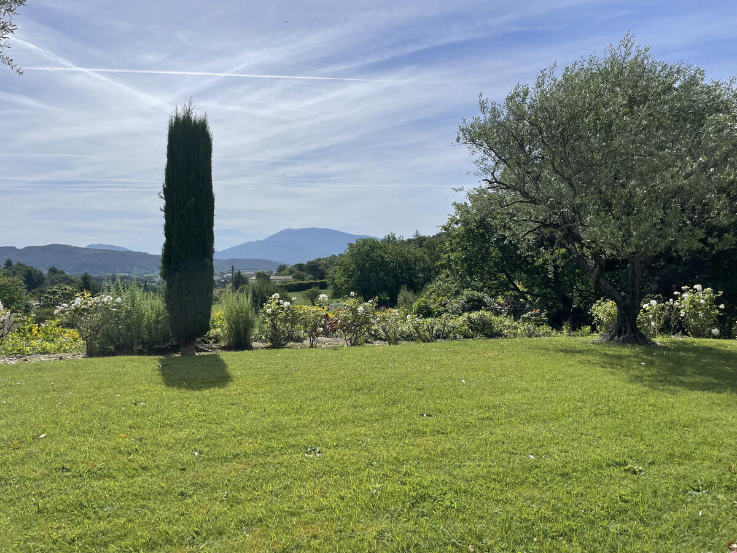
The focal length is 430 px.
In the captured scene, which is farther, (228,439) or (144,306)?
(144,306)

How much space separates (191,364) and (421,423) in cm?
512

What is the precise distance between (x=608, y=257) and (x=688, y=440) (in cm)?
605

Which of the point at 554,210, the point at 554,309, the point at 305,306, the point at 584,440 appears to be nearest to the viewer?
the point at 584,440

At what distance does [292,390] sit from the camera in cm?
598

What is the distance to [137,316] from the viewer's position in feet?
32.5

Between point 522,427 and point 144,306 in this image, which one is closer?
point 522,427

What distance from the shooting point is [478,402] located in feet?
17.4

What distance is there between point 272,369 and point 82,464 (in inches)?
148

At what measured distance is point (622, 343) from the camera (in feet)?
31.2

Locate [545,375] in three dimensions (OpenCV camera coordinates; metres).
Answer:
(2.73, 1.53, 6.70)

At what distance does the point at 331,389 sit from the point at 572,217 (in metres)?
6.26

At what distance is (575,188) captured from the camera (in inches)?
340

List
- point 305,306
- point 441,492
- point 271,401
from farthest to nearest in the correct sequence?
point 305,306
point 271,401
point 441,492

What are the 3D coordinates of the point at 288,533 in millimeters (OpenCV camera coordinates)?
(-516, 1651, 2799)

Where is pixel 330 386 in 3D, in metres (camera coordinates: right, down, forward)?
(-0.53, 1.55, 6.12)

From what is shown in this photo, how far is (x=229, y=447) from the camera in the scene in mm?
4027

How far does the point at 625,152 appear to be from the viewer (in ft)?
26.7

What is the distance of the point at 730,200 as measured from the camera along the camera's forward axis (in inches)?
326

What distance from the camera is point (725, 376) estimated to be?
6680 millimetres

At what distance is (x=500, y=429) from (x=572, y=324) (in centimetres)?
1381

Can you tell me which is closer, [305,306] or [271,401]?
[271,401]

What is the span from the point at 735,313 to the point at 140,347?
1666cm
